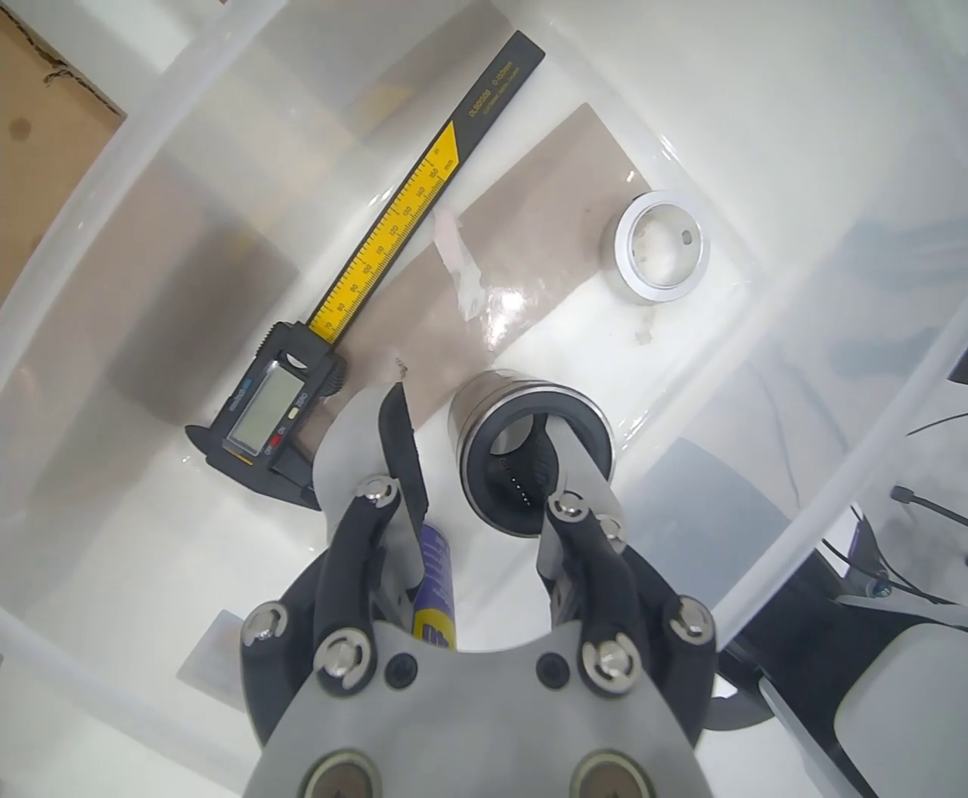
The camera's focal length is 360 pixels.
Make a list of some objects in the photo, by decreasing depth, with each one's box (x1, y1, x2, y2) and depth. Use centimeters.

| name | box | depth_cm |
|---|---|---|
| metal cylinder | [602, 190, 709, 304] | 17.5 |
| brown plastic sheet | [299, 104, 649, 453] | 16.9 |
| black digital caliper | [186, 31, 544, 510] | 15.6 |
| silver metal ring | [240, 602, 288, 647] | 7.1 |
| silver metal ring | [313, 627, 372, 690] | 6.0 |

